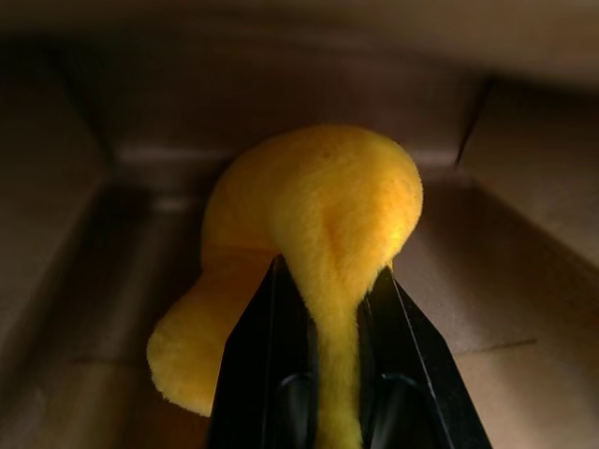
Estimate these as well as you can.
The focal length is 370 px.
From the look of it, the spot at pixel <336, 258> is sixty-five millimetres from the camera.
From the spot at pixel <340, 250> to the spot at pixel <235, 227> it is fifty millimetres.
The depth of the spot at pixel <340, 250> is sixty-five millimetres.
